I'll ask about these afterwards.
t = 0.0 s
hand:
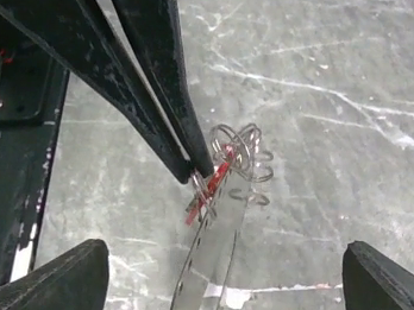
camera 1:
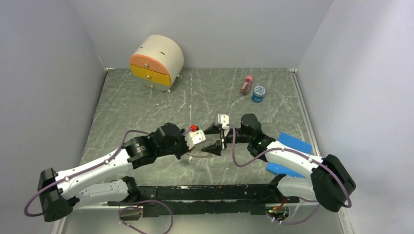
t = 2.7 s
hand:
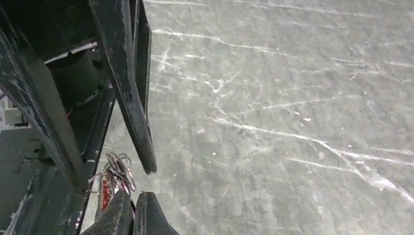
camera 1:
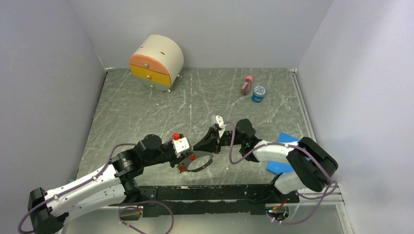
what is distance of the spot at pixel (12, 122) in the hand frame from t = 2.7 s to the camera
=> 17.0 inches.
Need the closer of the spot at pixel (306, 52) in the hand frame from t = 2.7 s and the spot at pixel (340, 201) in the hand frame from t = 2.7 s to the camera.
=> The spot at pixel (340, 201) in the hand frame from t = 2.7 s.
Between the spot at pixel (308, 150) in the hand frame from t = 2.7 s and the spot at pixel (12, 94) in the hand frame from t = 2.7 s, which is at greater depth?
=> The spot at pixel (308, 150) in the hand frame from t = 2.7 s.
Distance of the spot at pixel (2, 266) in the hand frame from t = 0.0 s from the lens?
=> 13.4 inches.
